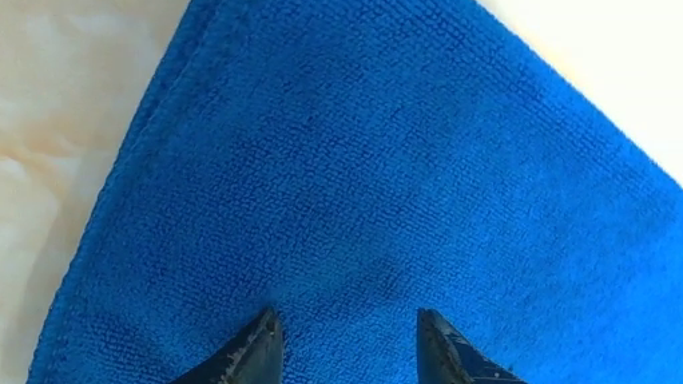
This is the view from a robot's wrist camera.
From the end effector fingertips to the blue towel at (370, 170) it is four centimetres.
